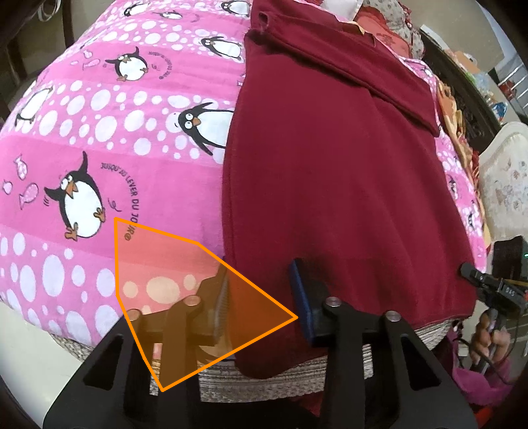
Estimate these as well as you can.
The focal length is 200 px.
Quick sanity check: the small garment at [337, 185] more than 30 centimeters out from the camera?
Nope.

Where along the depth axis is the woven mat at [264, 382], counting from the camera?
10.9 centimeters.

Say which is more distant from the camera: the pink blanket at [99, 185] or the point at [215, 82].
The point at [215, 82].

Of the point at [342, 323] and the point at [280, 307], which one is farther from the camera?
The point at [280, 307].

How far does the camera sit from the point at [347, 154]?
16.8 centimeters.

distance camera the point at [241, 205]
11.7 centimeters.

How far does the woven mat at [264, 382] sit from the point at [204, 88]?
24.2 centimeters.

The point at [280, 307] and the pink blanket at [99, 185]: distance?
13.6 centimeters.

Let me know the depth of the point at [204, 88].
14.9 centimeters.

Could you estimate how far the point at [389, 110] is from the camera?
22.1 centimeters.

